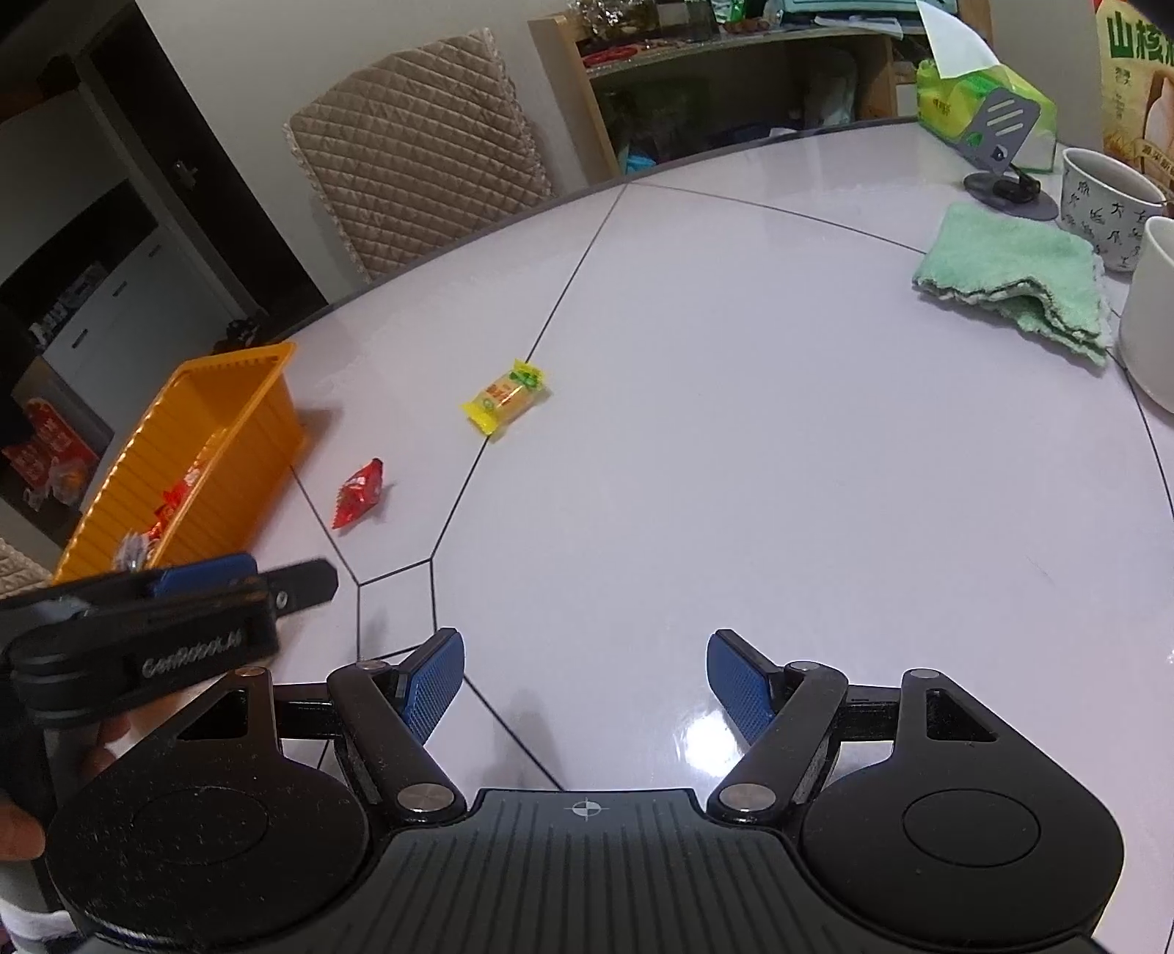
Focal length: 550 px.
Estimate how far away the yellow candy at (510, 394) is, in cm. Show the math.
Actual span ≈ 4.8 cm
Opposite edges: (473, 425), (540, 370)
Span in the image = √((540 - 473)² + (425 - 370)²) = 87 px
Distance from the camera = focal length × actual span / span in the image = 550 × 4.8 / 87 = 30.3 cm
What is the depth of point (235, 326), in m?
2.44
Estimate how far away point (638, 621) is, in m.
0.21
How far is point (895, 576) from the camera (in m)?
0.19
